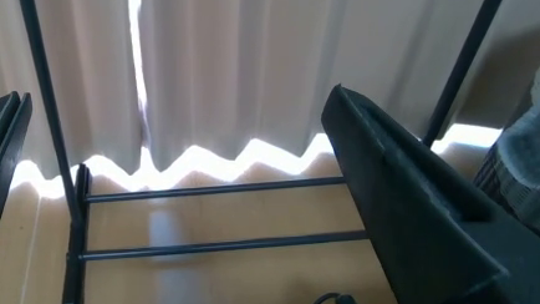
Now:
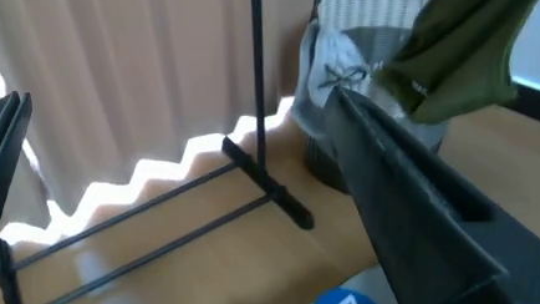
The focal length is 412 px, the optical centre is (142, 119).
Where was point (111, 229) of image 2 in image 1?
[199, 198]
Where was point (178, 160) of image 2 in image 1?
[300, 152]
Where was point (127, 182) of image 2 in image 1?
[232, 157]
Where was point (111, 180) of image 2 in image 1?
[216, 149]
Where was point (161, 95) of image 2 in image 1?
[308, 71]
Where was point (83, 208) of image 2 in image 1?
[176, 168]
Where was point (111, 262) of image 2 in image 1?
[188, 232]
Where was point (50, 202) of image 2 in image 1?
[144, 149]
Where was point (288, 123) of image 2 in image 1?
[449, 156]
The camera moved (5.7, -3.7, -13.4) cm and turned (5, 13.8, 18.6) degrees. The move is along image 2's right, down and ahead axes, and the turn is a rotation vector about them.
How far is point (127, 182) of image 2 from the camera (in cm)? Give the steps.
Match in image 1: (232, 157)
Lens distortion: small
With the camera's turn undone = (232, 157) rotated by (-5, -13.8, -18.6) degrees = (146, 177)
Shift in x = 146 - 127 = 19 px
Pixels from centre = 146 - 142 = 4 px
Depth = (focal length × move right - pixels from centre × move ahead) / shift = (412 × 5.7 - 4 × (-13.4)) / 19 = (2348.4 - (-53.6)) / 19 = 2402 / 19 = 126.4 cm
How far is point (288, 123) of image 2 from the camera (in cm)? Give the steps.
Match in image 1: (449, 156)
Lens distortion: too large to triangulate
Estimated depth ≈ 135.3 cm
